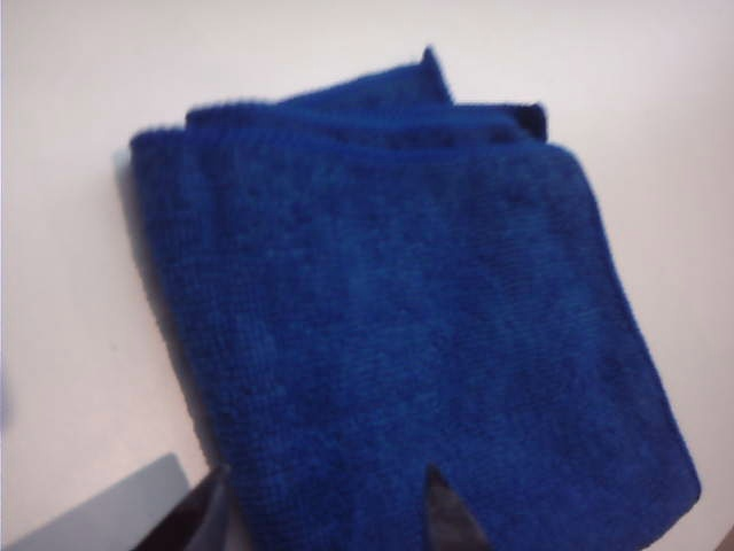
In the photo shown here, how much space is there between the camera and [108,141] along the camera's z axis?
13.3cm

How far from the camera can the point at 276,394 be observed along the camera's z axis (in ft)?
0.41

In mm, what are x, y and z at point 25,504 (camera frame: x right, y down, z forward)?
(-70, 46, 104)

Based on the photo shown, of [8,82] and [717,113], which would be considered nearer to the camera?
[8,82]

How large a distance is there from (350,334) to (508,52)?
0.17m

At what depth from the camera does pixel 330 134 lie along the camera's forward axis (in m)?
0.15

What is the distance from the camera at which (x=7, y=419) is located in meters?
0.11

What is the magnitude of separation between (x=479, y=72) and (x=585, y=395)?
141mm

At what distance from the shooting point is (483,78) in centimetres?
22.7

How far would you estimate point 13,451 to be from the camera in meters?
0.10

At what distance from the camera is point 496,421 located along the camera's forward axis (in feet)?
0.51

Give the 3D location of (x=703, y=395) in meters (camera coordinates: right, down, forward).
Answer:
(0.157, 0.057, 0.251)

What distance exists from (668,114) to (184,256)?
1.012 feet

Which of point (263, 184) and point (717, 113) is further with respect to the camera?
point (717, 113)

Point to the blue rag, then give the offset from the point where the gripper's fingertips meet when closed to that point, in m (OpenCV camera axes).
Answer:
[401, 311], offset (0.017, -0.028, 0.055)

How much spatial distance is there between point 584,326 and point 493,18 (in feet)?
0.50

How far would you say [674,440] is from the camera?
0.19 metres
